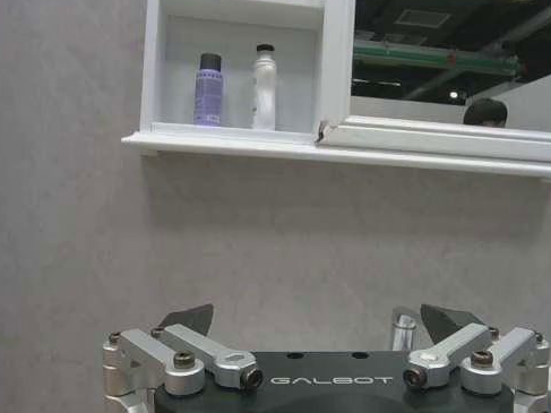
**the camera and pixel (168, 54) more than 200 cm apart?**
No

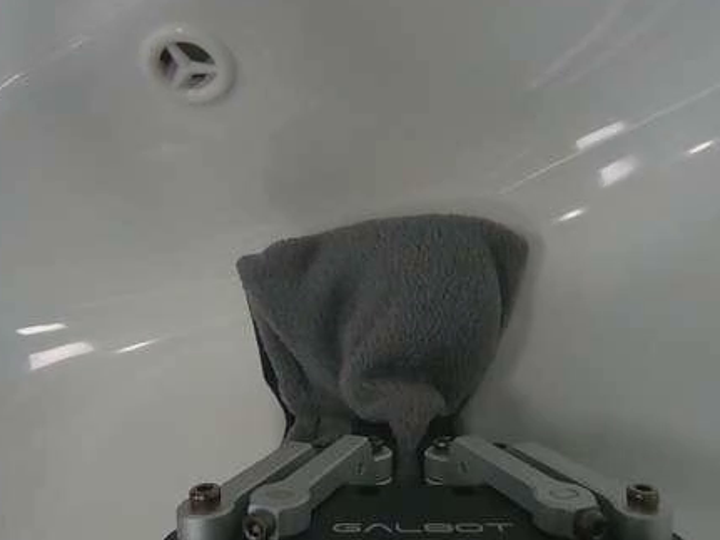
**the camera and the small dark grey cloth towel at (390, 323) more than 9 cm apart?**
Yes

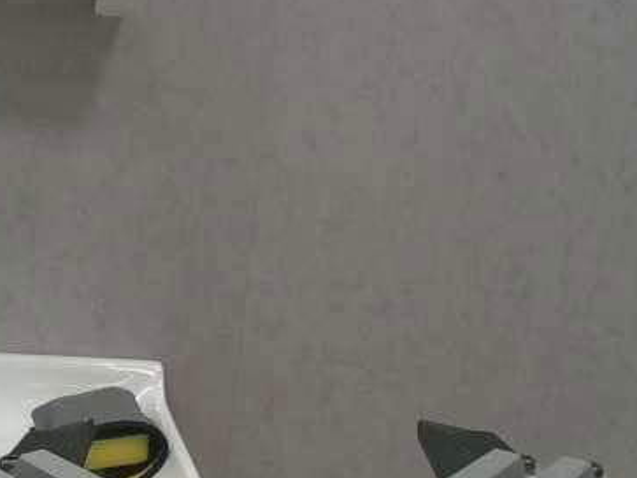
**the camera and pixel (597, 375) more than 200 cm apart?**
No

